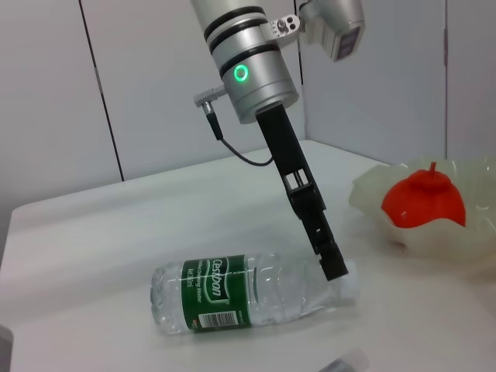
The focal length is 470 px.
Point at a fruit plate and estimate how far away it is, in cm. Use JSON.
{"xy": [442, 238], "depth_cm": 44.9}
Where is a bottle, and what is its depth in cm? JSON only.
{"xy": [242, 291], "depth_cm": 39.0}
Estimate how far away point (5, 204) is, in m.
0.86
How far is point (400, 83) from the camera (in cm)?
71.8
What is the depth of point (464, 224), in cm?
51.2
